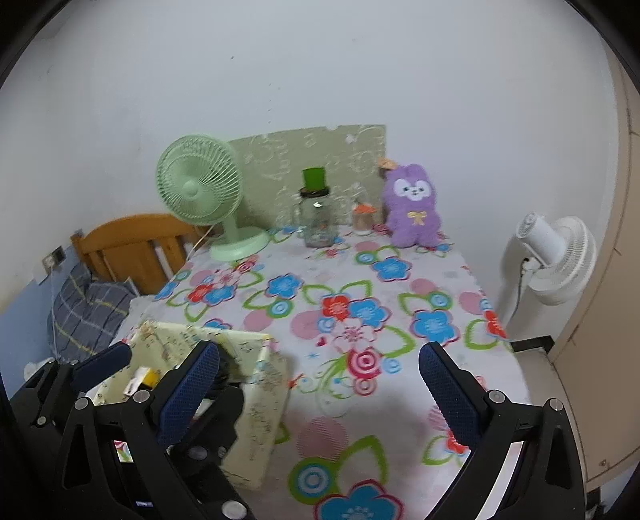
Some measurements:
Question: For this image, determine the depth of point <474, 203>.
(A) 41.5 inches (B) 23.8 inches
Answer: B

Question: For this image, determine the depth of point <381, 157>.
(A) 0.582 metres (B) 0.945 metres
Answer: A

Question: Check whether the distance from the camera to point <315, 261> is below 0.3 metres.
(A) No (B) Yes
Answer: A

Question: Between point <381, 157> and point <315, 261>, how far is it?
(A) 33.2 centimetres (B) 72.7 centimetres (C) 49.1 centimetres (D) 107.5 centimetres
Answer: A

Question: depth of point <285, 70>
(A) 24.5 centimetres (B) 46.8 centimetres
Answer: B

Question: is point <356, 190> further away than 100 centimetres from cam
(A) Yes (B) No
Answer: B

